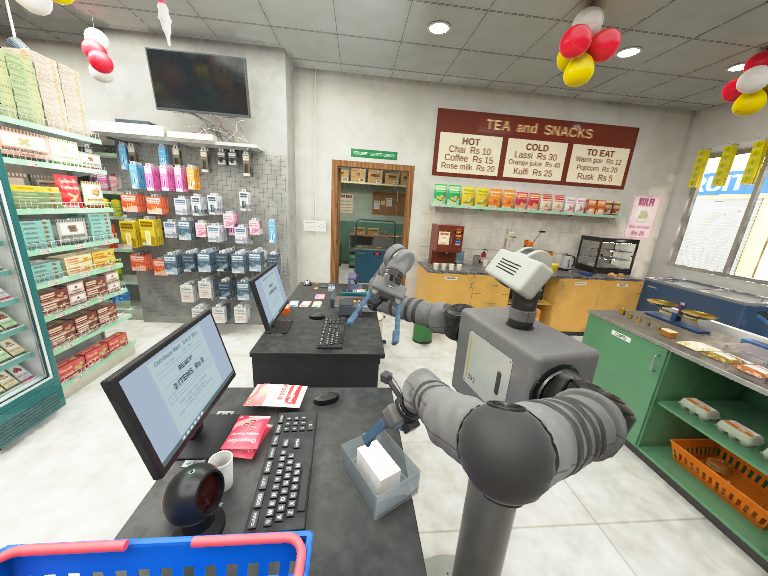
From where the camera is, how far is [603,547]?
1.49 m

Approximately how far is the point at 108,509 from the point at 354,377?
140.6 centimetres

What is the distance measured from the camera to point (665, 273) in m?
4.35

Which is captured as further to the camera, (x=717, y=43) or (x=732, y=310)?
(x=732, y=310)

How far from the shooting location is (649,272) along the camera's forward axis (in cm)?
459.0

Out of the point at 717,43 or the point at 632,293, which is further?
the point at 632,293

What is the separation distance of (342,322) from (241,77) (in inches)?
104.43

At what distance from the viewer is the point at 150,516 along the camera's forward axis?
29.11 inches

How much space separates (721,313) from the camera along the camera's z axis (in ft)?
10.33

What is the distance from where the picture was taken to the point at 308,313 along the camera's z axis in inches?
84.56

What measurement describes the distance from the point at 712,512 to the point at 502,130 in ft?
13.06

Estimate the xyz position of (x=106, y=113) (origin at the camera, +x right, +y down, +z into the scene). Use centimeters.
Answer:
(-323.0, -203.1, 344.4)

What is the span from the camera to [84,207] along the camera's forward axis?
96.89 inches

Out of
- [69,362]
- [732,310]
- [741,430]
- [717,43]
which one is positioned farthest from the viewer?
[732,310]

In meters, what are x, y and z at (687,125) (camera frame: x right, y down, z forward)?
(4.180, -2.238, 4.074)

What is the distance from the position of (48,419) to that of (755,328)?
20.531ft

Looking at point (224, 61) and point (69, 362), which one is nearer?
point (69, 362)

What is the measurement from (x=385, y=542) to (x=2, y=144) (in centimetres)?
299.0

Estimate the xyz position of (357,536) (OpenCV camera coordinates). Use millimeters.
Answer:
(-65, 608, 724)

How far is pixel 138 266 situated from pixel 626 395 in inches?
189.47

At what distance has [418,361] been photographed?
3.18 metres

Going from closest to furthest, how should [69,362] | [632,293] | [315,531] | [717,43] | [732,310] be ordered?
[315,531] → [69,362] → [717,43] → [732,310] → [632,293]

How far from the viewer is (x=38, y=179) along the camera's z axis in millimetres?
2227
